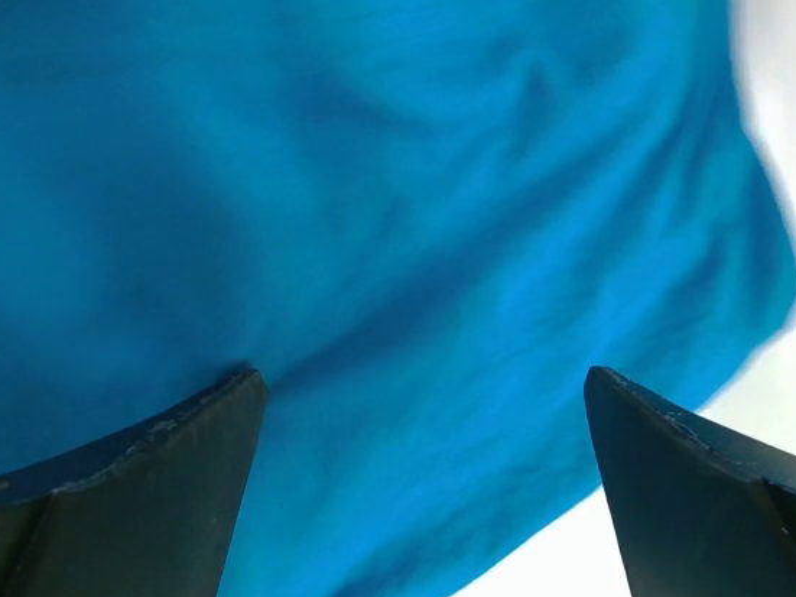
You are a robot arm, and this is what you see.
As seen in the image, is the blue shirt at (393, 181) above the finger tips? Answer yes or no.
yes

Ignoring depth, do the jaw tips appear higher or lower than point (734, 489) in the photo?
higher

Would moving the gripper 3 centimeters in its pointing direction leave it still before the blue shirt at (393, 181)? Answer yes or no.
yes

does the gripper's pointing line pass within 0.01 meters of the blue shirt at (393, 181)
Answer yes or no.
no

